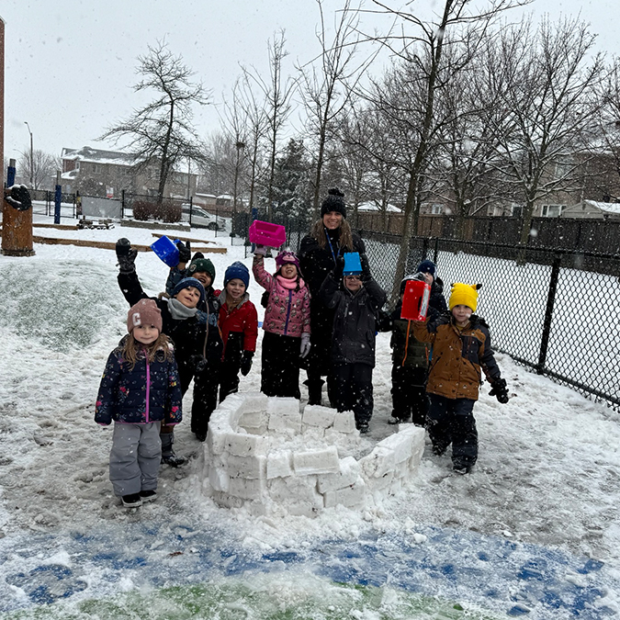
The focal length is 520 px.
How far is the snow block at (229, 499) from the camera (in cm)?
325.8
